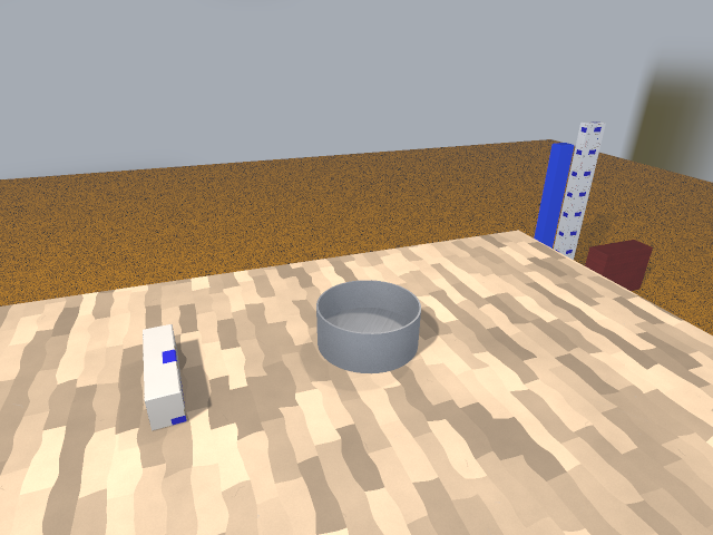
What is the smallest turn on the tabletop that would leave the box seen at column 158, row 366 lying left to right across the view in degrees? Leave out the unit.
67
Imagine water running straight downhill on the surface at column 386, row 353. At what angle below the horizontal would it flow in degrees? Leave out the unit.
90
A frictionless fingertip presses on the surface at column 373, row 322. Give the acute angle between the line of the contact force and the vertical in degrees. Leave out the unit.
0
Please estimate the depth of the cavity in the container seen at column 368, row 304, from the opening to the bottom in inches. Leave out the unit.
1.1
